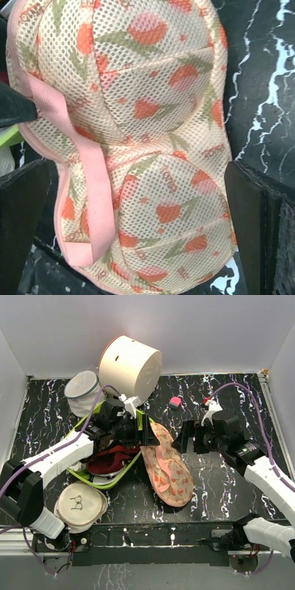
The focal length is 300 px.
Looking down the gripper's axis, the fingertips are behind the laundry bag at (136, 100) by 0.070 m.
